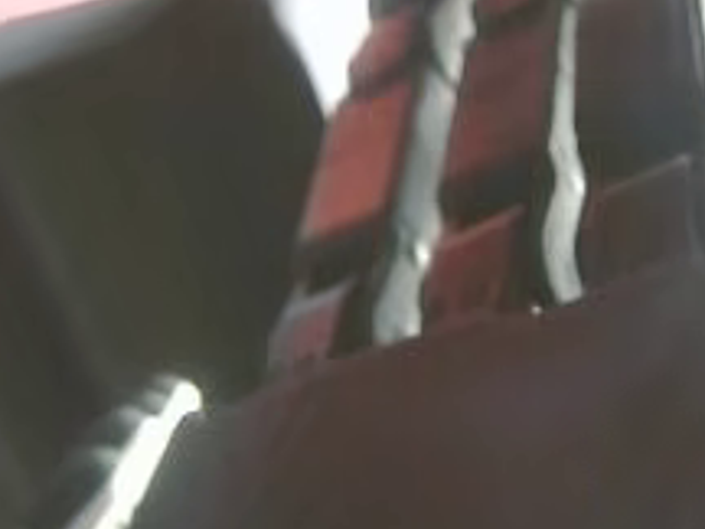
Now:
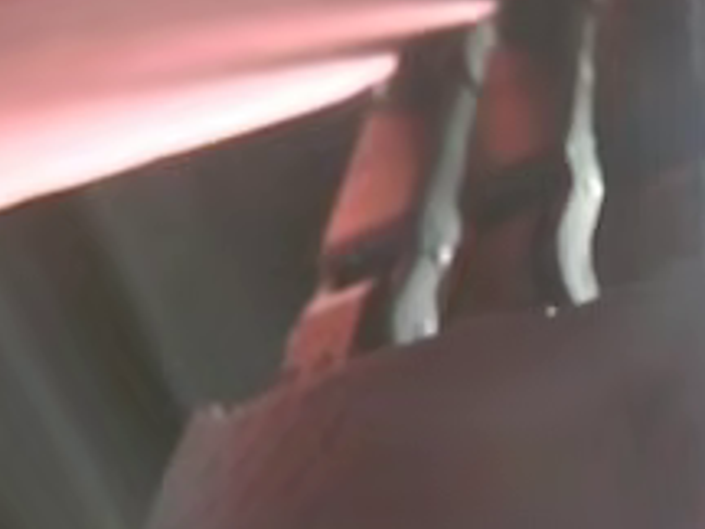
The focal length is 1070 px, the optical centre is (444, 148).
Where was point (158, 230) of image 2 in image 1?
[44, 156]
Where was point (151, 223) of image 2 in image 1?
[37, 150]
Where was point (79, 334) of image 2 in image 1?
out of view
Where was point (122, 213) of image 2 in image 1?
[5, 139]
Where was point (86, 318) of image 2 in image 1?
out of view
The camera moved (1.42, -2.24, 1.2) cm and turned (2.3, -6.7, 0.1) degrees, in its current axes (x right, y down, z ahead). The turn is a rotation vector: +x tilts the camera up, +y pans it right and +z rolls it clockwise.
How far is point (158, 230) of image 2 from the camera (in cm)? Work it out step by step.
Same point in image 1: (44, 156)
Lens distortion: small
Corrected for the turn = (44, 156) rotated by (-2.3, 6.7, -0.1) degrees = (181, 199)
Disparity in y = 199 − 230 = -31 px
Pixels from centre = 199 − 148 = 51 px
Depth = (focal length × move down − pixels from centre × move ahead) ÷ disparity = (1070 × (-2.24) − 51 × 1.2) ÷ (-31) = (-2396.8 − 61.2) ÷ (-31) = -2458 ÷ (-31) = 79.3 cm
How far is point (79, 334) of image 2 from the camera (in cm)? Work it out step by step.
Same point in image 1: out of view, so can't triangulate
Depth by eye ≈ 76.5 cm
